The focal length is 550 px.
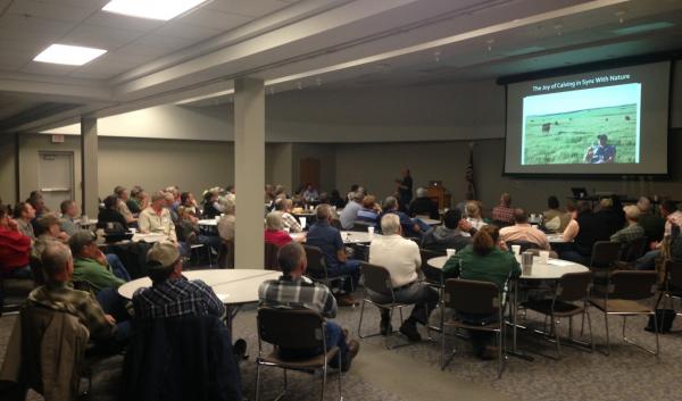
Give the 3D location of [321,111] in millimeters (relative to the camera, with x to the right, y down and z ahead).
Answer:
(-597, -2661, 16578)

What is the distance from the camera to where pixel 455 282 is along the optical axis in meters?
4.29

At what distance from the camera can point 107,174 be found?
15.2 metres

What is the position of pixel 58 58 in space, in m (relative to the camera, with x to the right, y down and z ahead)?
(-3.75, -1.89, 7.34)

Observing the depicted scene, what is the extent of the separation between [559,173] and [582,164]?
567 millimetres

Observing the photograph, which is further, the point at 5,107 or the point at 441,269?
the point at 5,107

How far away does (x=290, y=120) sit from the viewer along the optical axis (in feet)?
53.9

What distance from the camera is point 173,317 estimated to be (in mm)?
2832

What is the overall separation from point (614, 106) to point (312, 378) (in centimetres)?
974

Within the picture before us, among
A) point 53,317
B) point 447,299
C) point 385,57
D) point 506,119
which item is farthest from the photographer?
point 506,119

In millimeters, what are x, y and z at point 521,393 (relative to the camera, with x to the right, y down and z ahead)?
(1315, 1410, 4031)

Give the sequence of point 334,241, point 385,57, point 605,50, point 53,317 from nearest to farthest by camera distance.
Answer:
point 53,317 → point 334,241 → point 385,57 → point 605,50

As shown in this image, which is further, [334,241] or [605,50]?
[605,50]

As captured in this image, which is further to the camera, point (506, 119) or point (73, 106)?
point (506, 119)

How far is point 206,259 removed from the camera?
933cm

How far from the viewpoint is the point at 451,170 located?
52.8 ft

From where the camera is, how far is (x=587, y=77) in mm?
11812

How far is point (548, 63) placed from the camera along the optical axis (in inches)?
470

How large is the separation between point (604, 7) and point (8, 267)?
24.2ft

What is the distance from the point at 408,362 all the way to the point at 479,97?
38.2 feet

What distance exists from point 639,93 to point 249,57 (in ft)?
28.1

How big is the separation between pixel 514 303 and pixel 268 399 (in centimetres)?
232

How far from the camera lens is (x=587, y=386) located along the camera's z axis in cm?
416
